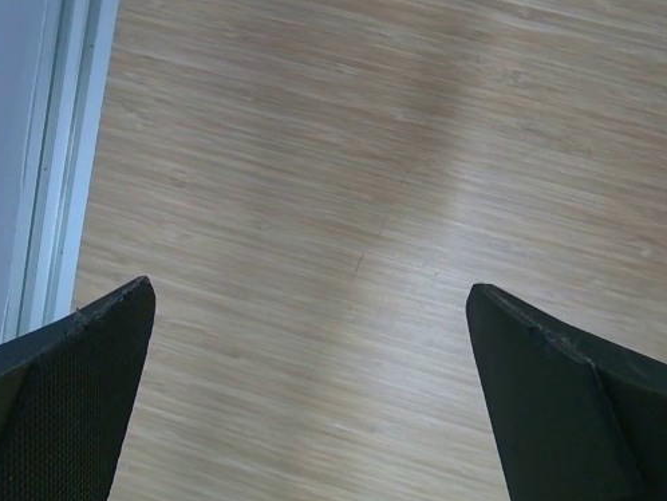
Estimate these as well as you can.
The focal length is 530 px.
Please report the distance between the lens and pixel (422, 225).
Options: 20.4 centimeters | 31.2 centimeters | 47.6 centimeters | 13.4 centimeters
31.2 centimeters
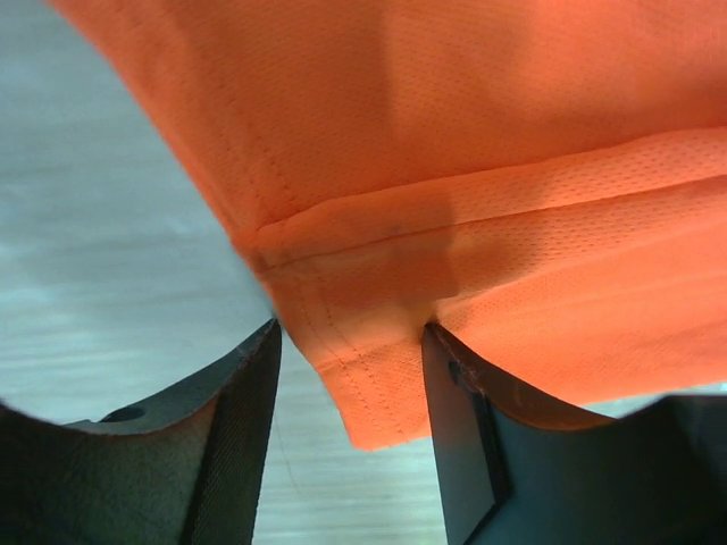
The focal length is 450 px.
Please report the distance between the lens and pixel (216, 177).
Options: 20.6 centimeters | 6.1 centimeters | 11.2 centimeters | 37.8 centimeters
11.2 centimeters
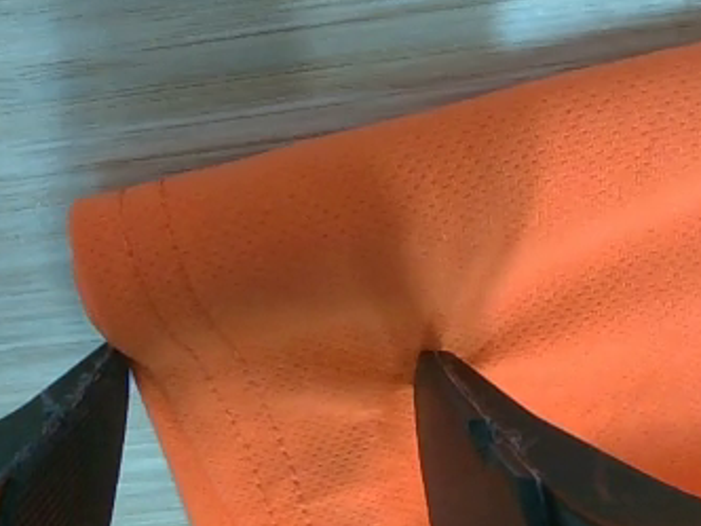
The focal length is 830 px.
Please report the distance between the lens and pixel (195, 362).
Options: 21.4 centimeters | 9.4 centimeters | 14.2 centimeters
14.2 centimeters
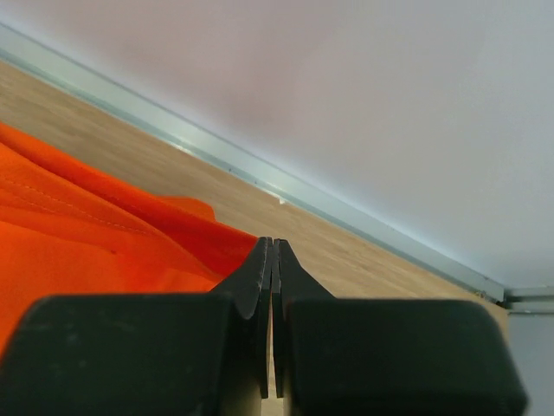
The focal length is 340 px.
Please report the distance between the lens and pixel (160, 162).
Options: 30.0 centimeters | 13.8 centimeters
30.0 centimeters
